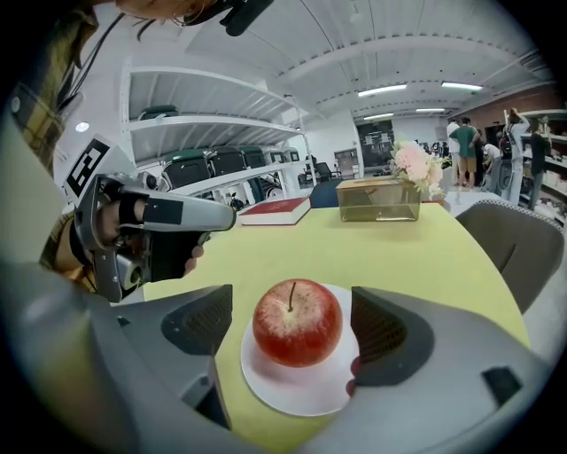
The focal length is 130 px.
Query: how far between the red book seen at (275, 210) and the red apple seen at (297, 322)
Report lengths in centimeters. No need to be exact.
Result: 43 cm or so.
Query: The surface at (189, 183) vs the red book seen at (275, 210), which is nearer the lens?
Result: That would be the red book seen at (275, 210).
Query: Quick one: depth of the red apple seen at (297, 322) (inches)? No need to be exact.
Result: 3 in.
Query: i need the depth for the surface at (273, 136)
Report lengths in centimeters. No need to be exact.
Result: 153 cm or so.
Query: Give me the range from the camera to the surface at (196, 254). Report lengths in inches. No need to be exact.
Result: I'd say 5 in.
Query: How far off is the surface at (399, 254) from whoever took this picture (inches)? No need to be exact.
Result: Depth: 8 in.
